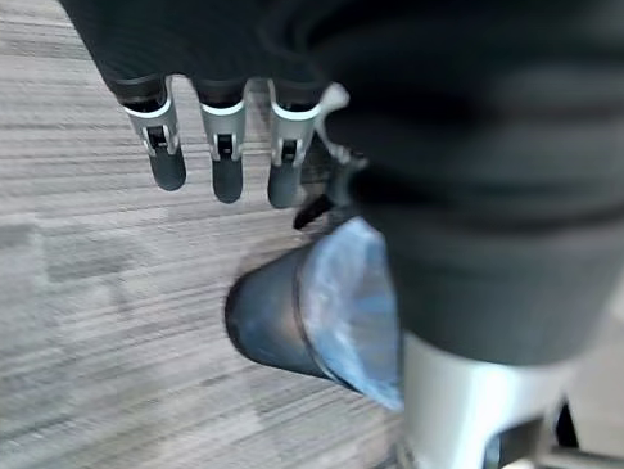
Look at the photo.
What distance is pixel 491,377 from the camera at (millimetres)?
63 millimetres

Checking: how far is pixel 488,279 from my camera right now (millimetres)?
57 millimetres

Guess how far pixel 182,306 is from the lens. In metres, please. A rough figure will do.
0.57 metres

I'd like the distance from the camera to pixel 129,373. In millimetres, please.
515 millimetres

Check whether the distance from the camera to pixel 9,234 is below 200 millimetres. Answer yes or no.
No

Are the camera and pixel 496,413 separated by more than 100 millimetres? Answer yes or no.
No

